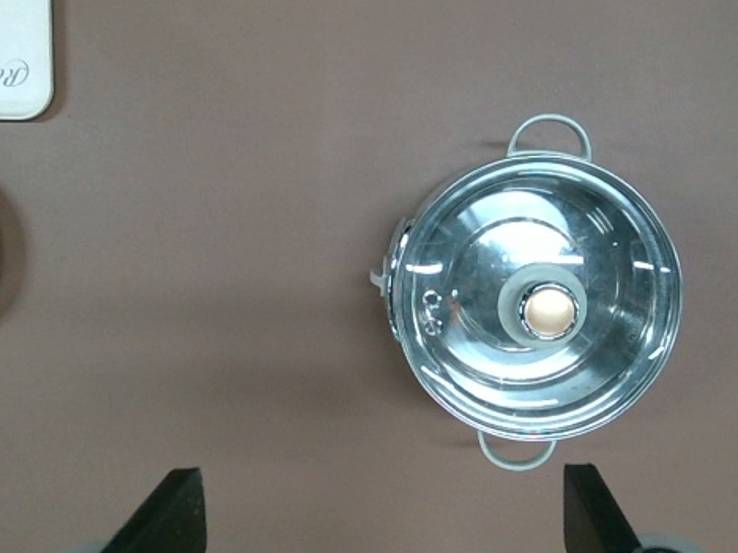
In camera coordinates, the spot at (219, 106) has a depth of 63.8cm.
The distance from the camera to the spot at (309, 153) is 63.5cm.
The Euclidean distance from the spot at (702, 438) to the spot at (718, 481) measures 5.1cm.
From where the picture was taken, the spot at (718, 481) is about 63.2cm away.
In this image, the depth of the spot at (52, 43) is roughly 64.6cm.
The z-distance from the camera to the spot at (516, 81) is 60.5cm.
